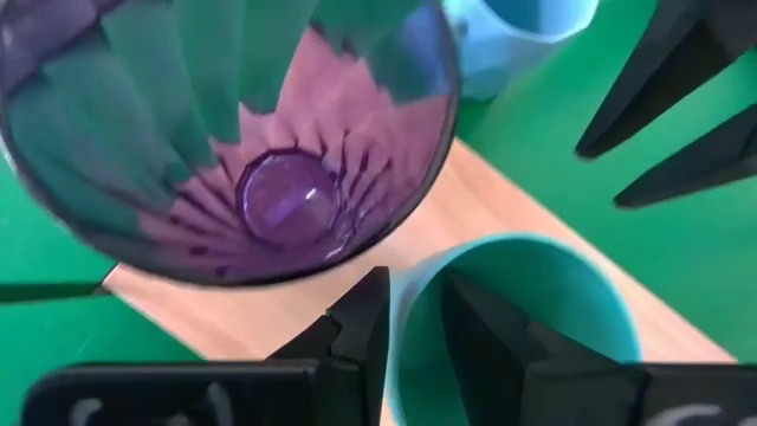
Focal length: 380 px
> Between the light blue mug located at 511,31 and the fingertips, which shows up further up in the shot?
the light blue mug located at 511,31
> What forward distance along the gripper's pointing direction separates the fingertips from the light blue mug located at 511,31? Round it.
14 cm
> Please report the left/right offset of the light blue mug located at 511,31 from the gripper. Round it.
6 cm right
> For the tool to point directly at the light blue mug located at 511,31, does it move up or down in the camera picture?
up
